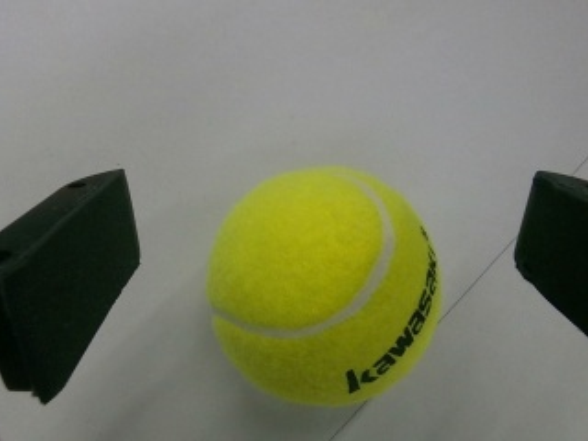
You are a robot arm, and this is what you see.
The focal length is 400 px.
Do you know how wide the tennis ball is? 2.2in.
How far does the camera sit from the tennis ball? 3.4in.
